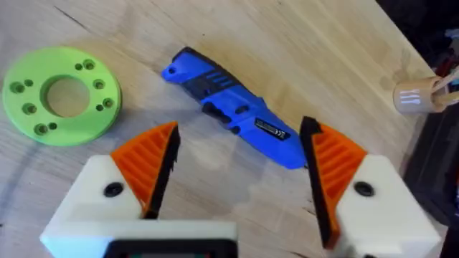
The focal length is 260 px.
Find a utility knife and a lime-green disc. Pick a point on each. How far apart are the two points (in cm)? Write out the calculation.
Utility knife: at (233, 107), depth ≈ 28.7 cm
Lime-green disc: at (62, 93), depth ≈ 24.6 cm
Difference across the image ≈ 16.1 cm
Depth difference = 28.7 - 24.6 = 4.1 cm
Straight-line distance = sqrt(difference across the image^2 + depth difference^2) = sqrt(16.1^2 + 4.1^2) = 16.6 cm
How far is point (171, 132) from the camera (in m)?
0.164
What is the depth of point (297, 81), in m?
0.374
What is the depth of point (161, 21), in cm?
29.4
